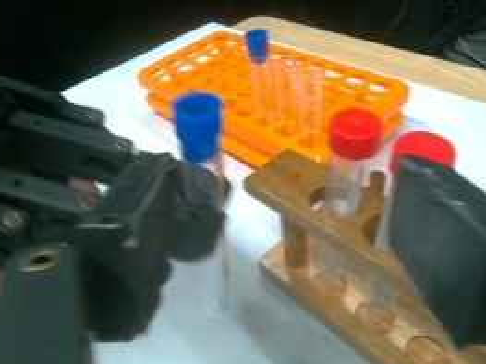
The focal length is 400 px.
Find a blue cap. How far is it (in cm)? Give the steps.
Pixel: (198, 104)
Endpoints: (196, 93), (196, 161)
Size in the image = 161 - 93 = 68 px
Actual size ~ 2.2 cm
Depth = focal length * actual size / size in the image = 400 * 2.2 / 68 = 12.9 cm
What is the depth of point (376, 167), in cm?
32.4
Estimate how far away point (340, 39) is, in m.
0.563
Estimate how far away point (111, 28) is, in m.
1.105
